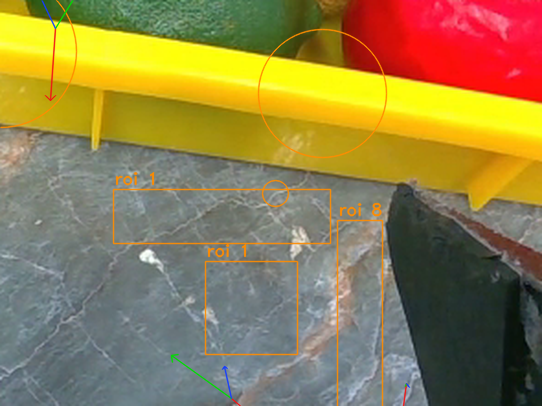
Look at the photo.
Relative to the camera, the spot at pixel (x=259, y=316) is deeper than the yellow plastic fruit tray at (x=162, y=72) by 4.6 cm.
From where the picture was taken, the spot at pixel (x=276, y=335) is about 22.0 cm away.
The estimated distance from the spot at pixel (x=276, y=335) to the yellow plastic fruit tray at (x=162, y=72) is 8.9 cm.
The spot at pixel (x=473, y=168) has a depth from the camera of 23.2 cm.
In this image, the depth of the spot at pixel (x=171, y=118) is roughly 21.0 cm.
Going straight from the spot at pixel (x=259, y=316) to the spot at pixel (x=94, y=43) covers 9.6 cm.
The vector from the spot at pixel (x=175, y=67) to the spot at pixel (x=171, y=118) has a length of 3.7 cm.
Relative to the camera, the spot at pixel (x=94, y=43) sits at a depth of 17.3 cm.
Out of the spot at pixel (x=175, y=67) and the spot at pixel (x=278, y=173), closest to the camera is the spot at pixel (x=175, y=67).
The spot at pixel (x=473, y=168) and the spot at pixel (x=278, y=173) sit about 6.2 cm from each other.
